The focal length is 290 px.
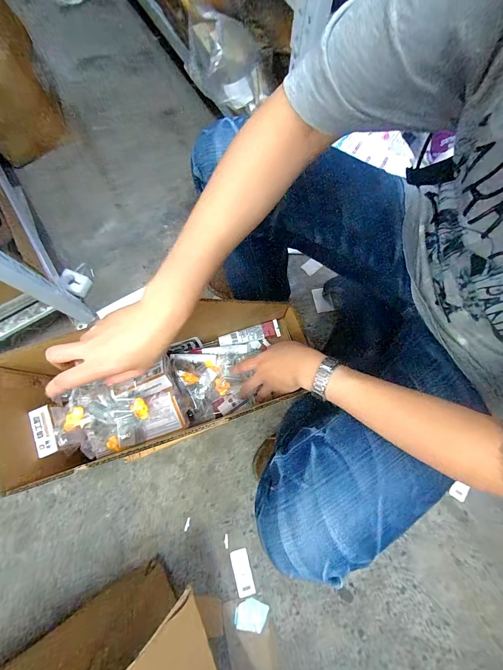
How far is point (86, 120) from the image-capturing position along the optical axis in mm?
924

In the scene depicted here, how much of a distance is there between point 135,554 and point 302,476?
630mm

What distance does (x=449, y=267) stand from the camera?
35.8 cm

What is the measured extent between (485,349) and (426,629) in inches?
27.83

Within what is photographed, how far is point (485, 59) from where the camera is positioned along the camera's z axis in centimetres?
18.9

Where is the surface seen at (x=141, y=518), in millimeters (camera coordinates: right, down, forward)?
(-261, 435, 693)

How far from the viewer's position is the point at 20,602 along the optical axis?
65.3 centimetres

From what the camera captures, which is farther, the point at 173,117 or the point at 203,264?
the point at 173,117

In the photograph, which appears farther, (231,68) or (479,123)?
(231,68)

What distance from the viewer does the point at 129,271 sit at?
32.51 inches

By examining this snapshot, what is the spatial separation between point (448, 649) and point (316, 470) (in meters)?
0.749

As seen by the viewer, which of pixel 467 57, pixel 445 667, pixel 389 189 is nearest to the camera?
pixel 467 57

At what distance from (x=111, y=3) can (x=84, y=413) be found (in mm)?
1413

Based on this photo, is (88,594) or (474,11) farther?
(88,594)

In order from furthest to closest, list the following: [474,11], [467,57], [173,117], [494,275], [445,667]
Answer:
[173,117]
[445,667]
[494,275]
[467,57]
[474,11]

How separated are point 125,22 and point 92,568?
164.2 cm

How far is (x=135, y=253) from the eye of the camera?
33.24 inches

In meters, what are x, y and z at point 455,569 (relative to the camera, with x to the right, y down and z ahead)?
(0.470, 0.541, 0.673)

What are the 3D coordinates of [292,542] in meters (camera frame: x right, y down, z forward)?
(0.038, 0.189, 0.265)

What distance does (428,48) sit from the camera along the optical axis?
0.187 meters

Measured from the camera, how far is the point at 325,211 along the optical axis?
0.443 m

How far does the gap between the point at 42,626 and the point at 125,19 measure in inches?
68.76

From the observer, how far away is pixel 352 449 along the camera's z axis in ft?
1.001
